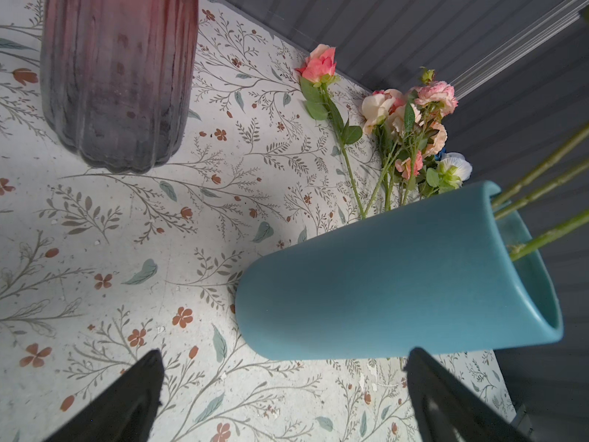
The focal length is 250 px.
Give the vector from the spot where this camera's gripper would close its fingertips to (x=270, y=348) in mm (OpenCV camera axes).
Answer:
(-17, 51, 115)

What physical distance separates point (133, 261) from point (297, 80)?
384mm

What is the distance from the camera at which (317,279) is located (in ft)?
0.519

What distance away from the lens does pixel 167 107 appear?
175 mm

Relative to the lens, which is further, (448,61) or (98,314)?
(448,61)

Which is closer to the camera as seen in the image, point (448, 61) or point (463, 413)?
point (463, 413)

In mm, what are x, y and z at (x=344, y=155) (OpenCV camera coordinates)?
(86, -108, 438)

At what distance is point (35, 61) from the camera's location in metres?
0.205

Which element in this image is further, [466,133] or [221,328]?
[466,133]

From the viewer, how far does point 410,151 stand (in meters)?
0.497

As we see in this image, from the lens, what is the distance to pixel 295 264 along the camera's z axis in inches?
7.15

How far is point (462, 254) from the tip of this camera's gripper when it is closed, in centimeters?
8.1

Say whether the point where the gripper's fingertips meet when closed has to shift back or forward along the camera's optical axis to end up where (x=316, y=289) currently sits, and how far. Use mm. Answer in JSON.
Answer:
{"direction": "forward", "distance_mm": 62}

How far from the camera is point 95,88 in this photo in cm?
14.8

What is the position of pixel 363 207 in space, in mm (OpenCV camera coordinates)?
(119, -22, 438)

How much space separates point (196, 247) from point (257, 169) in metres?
0.127

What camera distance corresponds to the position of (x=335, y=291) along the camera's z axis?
0.147 metres

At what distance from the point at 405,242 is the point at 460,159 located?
58.4 cm

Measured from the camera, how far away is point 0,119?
179mm

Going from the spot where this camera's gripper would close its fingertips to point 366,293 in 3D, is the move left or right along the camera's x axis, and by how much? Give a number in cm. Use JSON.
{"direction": "right", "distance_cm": 4.2}

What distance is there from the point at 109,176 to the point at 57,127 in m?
0.047

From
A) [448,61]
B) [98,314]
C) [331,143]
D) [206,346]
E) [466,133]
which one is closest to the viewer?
[98,314]

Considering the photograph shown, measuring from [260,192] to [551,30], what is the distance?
73.3 cm

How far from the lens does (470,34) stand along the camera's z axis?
564mm

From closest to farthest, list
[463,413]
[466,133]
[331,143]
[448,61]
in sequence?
1. [463,413]
2. [331,143]
3. [448,61]
4. [466,133]

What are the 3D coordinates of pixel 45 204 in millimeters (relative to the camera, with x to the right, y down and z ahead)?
(-190, -12, 180)

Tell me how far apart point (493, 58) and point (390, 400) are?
2.464ft
